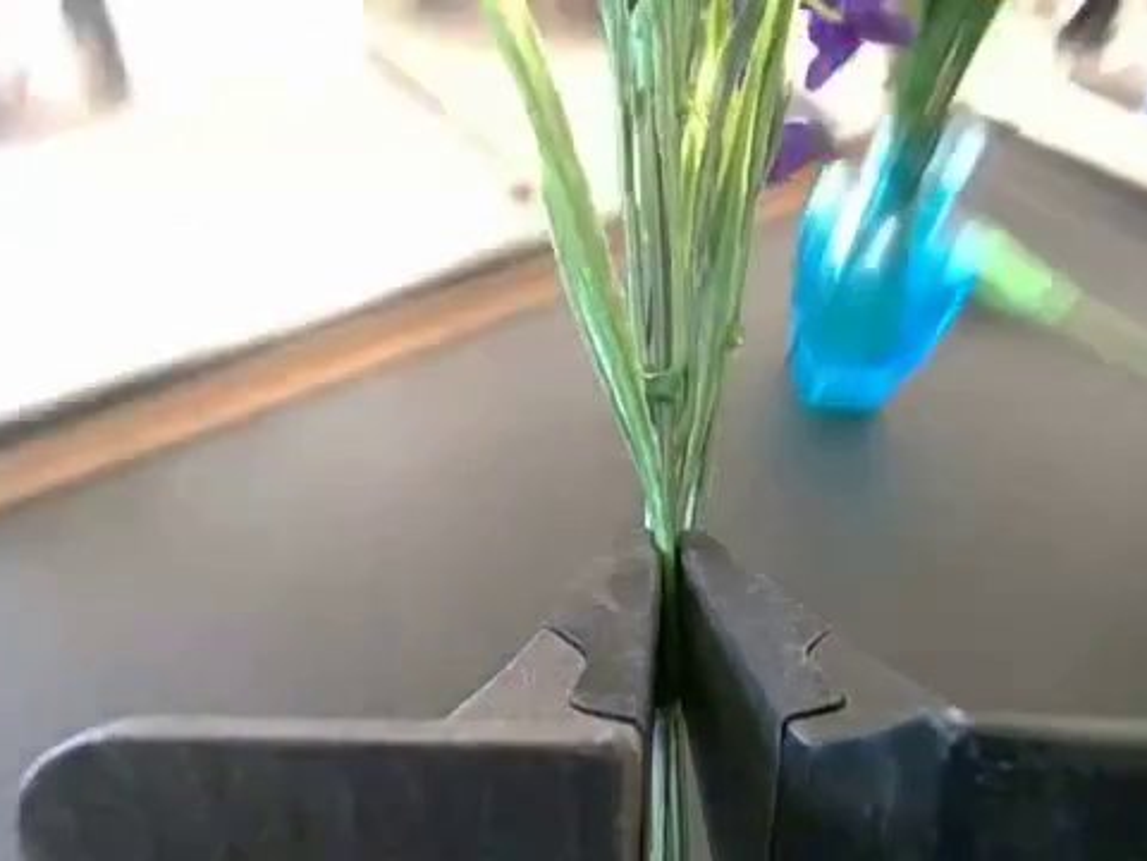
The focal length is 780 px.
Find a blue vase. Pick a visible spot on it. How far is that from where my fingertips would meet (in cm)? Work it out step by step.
Where the fingertips would meet: at (669, 572), depth ≈ 11.0 cm
Blue vase: at (887, 261), depth ≈ 34.0 cm
Ahead = object depth - fingertip depth = 34.0 - 11.0 = 23.0 cm
Right of the fingertips ≈ 11.7 cm
Down from the fingertips ≈ -9.6 cm
Total distance = √(ahead² + right² + down²) = √(23.0² + 11.7² + (-9.6)²) = 27.5 cm
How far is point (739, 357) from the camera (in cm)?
42.8
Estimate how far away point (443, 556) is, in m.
0.322
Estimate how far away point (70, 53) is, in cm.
271.9
